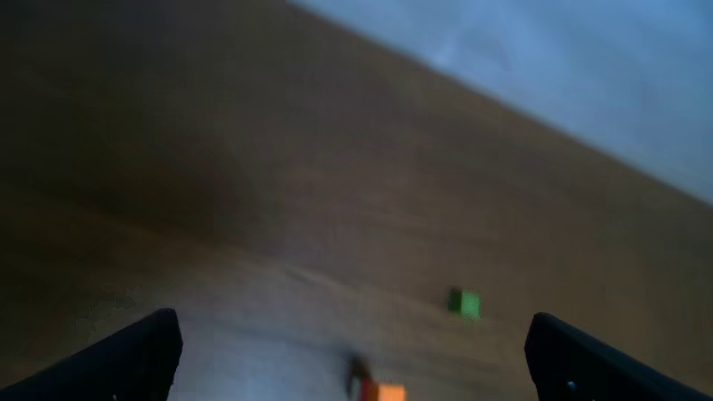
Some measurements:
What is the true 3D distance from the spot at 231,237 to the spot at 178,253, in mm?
54 mm

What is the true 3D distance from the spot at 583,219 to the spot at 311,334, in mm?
512 mm

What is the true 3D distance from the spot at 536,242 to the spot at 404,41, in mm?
379 mm

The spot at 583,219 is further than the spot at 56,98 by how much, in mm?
248 mm

